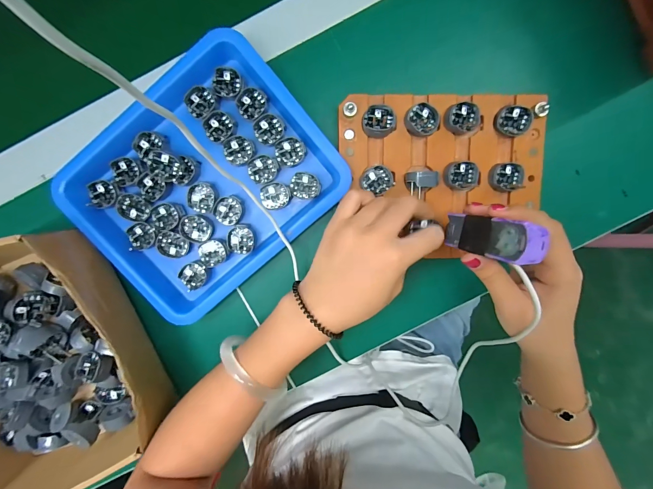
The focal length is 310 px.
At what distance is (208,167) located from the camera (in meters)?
0.297

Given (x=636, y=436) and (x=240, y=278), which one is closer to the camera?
(x=240, y=278)

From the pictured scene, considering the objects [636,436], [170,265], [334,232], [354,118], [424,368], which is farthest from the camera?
[636,436]

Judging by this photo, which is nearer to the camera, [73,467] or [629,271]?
[73,467]

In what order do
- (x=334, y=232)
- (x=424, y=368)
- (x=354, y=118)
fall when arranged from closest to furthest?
(x=334, y=232) < (x=354, y=118) < (x=424, y=368)

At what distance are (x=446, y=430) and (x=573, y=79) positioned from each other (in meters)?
0.382

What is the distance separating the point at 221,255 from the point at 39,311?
171 millimetres

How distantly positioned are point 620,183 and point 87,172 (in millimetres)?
507

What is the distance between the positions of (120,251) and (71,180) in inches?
2.83

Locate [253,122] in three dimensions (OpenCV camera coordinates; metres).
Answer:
(-0.066, -0.111, 0.281)

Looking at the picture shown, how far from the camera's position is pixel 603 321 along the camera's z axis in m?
1.065

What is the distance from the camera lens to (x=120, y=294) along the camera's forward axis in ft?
0.991

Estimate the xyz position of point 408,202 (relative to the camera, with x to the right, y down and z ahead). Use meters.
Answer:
(0.063, -0.032, 0.234)

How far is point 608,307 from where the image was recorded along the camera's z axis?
3.448 ft

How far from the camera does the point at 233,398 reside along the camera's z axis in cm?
26.1

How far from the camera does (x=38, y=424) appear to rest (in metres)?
0.310

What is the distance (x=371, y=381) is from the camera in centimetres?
33.7

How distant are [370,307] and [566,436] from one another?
210mm

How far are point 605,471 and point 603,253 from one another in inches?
41.35

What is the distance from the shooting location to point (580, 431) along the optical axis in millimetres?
256

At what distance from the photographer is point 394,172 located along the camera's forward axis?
28.4cm

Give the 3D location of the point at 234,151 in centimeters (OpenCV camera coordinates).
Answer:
(-8.4, -8.5, 28.5)

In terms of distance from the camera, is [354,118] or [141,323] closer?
[354,118]
